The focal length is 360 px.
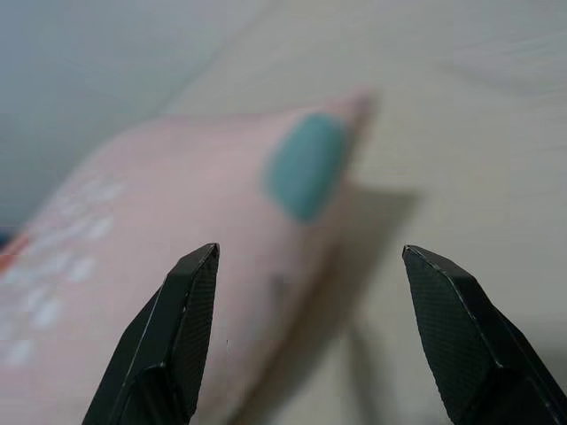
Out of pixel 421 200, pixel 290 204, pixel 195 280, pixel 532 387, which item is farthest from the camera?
pixel 421 200

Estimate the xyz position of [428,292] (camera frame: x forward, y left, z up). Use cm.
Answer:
(9.4, -3.8, -2.2)

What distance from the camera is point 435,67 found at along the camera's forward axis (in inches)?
12.05

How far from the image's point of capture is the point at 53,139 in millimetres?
881

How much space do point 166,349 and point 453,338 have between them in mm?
61

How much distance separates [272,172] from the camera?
0.576ft

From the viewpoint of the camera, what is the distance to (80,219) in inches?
9.98

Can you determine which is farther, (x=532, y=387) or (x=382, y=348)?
(x=382, y=348)

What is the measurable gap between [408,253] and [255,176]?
9.2 centimetres

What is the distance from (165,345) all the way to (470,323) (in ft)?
0.199

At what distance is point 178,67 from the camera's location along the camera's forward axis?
0.872 metres

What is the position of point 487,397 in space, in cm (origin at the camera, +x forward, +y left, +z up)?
(7.0, -4.0, -3.7)

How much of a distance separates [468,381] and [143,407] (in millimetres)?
64

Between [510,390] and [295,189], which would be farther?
[295,189]

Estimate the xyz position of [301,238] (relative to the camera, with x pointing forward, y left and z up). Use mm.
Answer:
(173, -9, -14)

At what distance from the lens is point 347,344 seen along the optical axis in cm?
18.9

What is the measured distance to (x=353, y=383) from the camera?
17.6cm

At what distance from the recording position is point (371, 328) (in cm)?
18.8

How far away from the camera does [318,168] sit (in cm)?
17.6

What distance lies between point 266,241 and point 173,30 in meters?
0.847

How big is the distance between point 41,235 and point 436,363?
28.8 cm

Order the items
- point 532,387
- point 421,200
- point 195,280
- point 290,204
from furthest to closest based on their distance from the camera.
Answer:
point 421,200
point 290,204
point 195,280
point 532,387

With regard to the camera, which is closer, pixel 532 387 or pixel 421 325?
pixel 532 387
